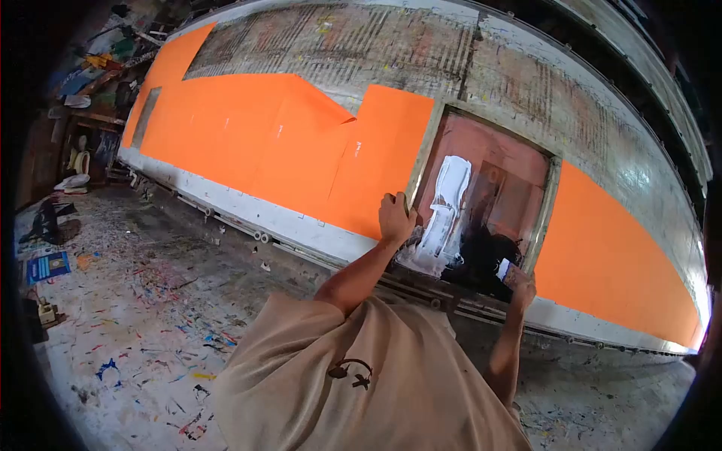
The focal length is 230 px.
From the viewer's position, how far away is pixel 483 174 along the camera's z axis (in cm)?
61.4

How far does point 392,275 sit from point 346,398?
1.669 feet

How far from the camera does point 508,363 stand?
1.230 feet

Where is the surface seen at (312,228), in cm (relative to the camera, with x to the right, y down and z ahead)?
(-17.6, -1.0, 70.4)

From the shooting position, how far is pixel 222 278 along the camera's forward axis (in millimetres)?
1134

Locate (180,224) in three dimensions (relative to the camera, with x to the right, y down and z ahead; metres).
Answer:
(-1.587, -0.063, 1.465)

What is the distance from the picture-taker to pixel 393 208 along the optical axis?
0.604 meters

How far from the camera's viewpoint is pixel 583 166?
54.2cm

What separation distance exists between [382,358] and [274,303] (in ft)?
0.549

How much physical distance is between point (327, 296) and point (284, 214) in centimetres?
43.4

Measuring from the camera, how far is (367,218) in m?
0.689

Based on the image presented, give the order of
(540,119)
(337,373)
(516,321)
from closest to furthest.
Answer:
(337,373) → (516,321) → (540,119)

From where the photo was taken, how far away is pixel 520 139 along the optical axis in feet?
1.862

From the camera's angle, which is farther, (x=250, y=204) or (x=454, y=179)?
(x=250, y=204)

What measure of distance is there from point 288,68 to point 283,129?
273 mm

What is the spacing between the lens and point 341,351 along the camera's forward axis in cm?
23.9

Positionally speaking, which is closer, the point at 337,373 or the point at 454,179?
the point at 337,373

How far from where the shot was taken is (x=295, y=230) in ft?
2.316

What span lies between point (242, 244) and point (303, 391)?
1603mm

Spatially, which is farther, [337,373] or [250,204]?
[250,204]

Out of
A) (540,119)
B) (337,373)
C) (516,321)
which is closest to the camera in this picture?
(337,373)

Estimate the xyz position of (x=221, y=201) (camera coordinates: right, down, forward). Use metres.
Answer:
(-0.559, -0.114, 0.744)

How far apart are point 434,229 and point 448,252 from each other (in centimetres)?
8.1
